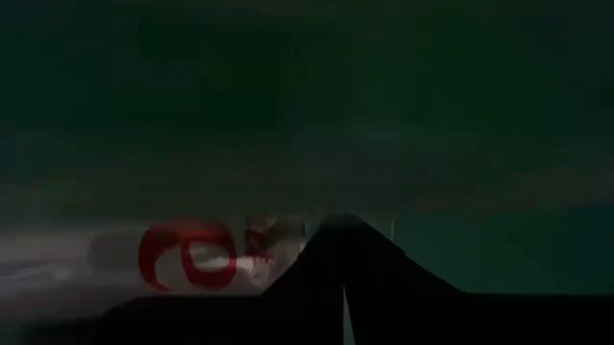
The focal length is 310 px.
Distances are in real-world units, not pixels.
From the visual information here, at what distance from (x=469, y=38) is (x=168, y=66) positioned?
143mm

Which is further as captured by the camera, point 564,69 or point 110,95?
point 564,69

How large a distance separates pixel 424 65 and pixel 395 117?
0.029 metres

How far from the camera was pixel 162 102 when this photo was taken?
0.133 metres

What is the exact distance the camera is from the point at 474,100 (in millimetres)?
154

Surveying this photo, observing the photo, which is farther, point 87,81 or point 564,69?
point 564,69

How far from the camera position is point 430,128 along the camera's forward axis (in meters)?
0.151

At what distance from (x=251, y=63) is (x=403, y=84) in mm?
71

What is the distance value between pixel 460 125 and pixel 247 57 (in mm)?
107

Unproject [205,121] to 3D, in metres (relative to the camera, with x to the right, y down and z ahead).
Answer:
(-0.045, -0.024, 0.136)

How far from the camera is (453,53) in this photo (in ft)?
0.494

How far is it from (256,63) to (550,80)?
0.151 metres

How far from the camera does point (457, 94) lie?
0.152 meters

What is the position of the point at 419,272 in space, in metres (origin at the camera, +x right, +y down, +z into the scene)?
(0.023, 0.020, 0.064)

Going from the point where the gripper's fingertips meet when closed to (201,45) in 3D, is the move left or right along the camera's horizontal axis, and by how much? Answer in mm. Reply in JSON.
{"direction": "left", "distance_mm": 56}

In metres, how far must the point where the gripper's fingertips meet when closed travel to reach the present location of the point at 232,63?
0.084

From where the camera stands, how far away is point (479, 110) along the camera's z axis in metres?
0.155

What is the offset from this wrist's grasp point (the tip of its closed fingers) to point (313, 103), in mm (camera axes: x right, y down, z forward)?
(-8, -53, 33)

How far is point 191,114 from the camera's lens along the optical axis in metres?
0.135

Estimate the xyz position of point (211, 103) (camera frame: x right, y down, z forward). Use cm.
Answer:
(-4.3, -3.2, 13.6)

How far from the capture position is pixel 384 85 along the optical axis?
146mm

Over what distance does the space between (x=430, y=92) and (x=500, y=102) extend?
0.039m

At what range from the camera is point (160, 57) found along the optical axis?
0.130 metres

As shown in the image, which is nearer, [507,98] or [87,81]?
[87,81]
